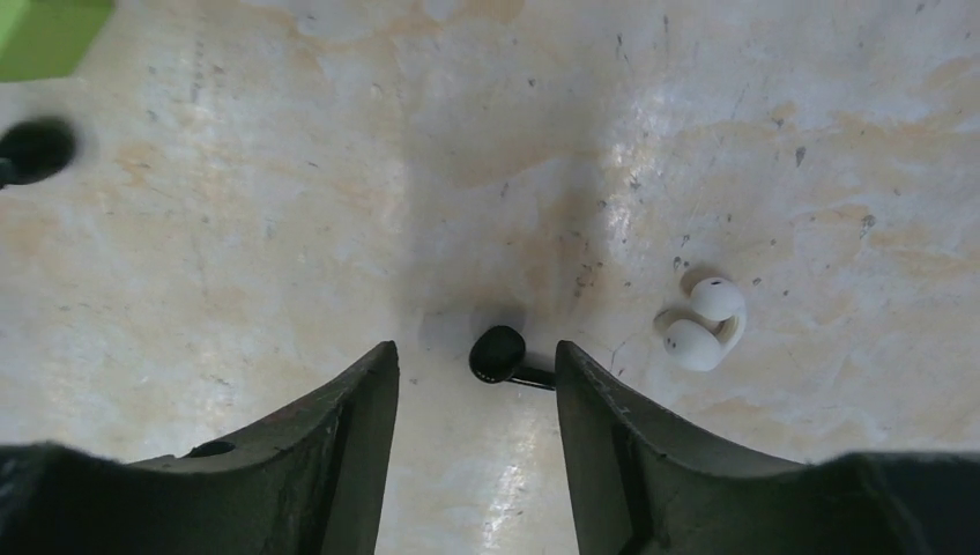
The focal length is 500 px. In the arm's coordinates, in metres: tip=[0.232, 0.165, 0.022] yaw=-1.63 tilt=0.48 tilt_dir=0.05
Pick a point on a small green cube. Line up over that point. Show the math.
Small green cube: pixel (49, 28)
Going straight down, the gripper lands at: (478, 338)
Gap right in the image ≈ -0.097 m
Gap up in the image ≈ 0.085 m
Image right, in the arm's axes = (cos(yaw), sin(yaw)) = (cos(-1.63), sin(-1.63)) = (-0.059, -0.998)
Image up, in the arm's axes = (-sin(yaw), cos(yaw)) = (0.998, -0.059)
Move = gap right × image right + gap up × image up = -0.097 × (-0.059, -0.998) + 0.085 × (0.998, -0.059) = (0.091, 0.092) m
Target = tip + move = (0.232, 0.165) + (0.091, 0.092) = (0.323, 0.257) m
Length of the move = √(0.091² + 0.092²) = 0.129 m
Lined up already (within 0.02 m)? 0.129 ≥ 0.02, so no
